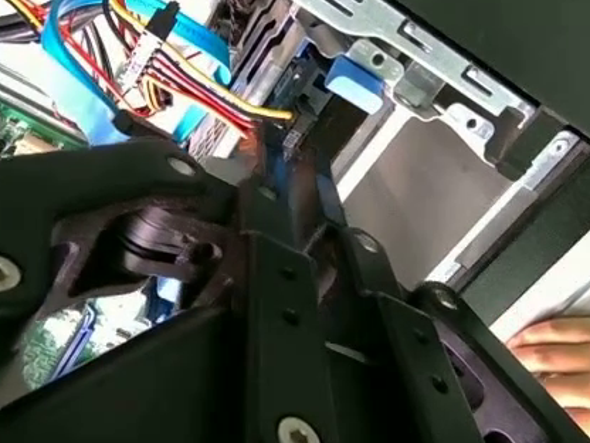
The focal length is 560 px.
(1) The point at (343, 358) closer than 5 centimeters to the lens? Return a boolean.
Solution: false
